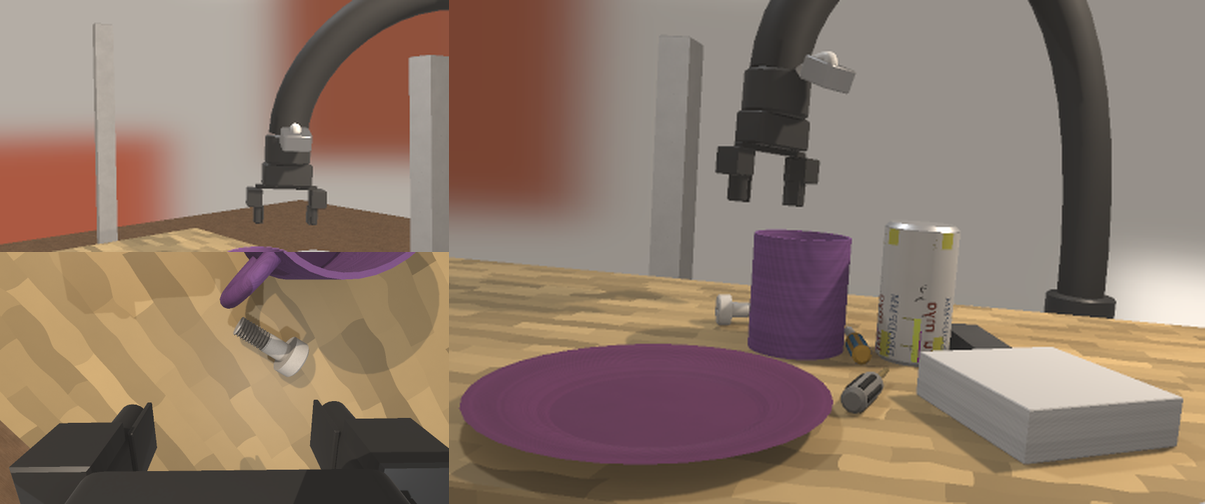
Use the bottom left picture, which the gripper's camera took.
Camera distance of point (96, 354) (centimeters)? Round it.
24
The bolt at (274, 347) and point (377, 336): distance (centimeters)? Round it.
9
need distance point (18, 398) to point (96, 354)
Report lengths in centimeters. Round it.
8
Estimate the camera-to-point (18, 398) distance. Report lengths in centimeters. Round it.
25
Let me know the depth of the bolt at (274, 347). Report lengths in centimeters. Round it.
22
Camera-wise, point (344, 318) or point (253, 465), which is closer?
point (344, 318)
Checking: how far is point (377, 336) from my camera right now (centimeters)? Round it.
25
